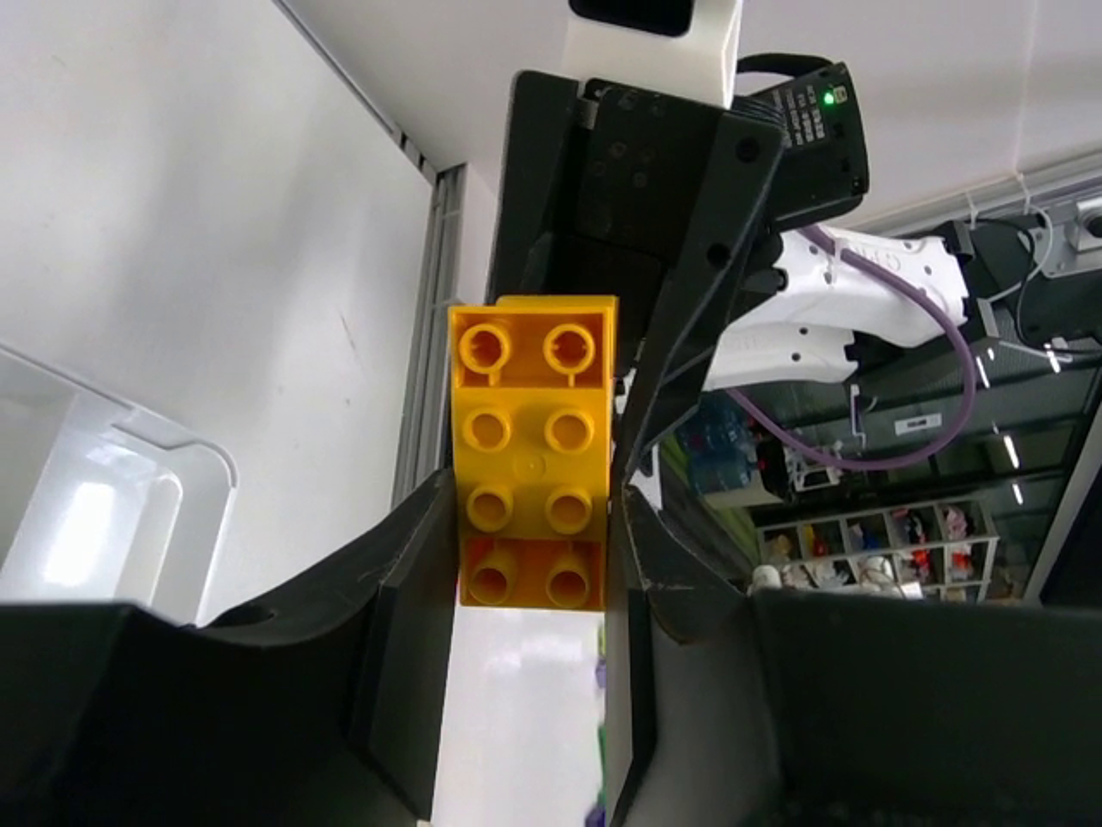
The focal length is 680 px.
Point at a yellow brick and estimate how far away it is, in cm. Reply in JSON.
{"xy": [532, 450], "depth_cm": 13.3}
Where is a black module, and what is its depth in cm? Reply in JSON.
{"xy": [820, 135], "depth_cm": 27.2}
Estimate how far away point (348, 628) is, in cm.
7.2
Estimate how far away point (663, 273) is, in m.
0.232
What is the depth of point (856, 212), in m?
0.781
